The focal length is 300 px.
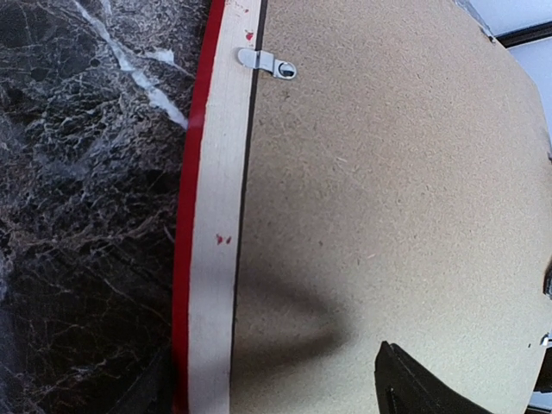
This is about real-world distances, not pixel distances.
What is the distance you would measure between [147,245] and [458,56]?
21.9 centimetres

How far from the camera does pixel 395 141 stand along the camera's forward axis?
0.130 meters

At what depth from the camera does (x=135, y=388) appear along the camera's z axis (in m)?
0.065

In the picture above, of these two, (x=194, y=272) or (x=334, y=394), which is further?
(x=334, y=394)

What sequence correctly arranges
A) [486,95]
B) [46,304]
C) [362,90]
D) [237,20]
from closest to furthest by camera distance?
1. [46,304]
2. [237,20]
3. [362,90]
4. [486,95]

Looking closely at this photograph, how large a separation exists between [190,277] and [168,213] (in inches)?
1.04

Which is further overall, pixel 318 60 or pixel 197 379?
pixel 318 60

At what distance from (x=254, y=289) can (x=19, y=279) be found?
8.2 centimetres

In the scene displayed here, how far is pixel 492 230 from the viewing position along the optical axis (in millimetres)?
160

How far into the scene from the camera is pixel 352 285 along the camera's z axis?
11.6 cm

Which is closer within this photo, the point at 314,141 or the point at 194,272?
the point at 194,272

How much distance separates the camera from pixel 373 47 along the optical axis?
0.425 feet

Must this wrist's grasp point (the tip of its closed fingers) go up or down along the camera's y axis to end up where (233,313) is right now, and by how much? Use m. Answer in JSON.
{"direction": "up", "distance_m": 0.018}

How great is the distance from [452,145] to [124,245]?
17.4cm

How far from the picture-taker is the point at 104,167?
0.293 feet

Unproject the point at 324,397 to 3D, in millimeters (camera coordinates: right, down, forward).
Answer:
(25, 83, 110)

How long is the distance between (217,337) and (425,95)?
0.519ft

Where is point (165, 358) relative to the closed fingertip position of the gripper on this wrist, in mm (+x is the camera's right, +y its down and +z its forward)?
(-37, -3, -5)

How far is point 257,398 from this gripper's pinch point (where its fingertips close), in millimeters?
22

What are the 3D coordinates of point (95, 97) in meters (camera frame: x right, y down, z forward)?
(-0.061, -0.039, 0.087)

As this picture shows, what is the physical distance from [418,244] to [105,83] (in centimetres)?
15.3

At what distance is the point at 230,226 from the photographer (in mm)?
96

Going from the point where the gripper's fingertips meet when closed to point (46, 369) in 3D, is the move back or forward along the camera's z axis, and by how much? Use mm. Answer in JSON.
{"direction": "back", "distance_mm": 20}

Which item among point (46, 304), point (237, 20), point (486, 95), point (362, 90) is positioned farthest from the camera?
point (486, 95)

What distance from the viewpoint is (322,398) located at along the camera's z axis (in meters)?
0.110

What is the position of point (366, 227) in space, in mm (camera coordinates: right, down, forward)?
(42, 8, 120)

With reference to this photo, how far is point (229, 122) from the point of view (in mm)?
97
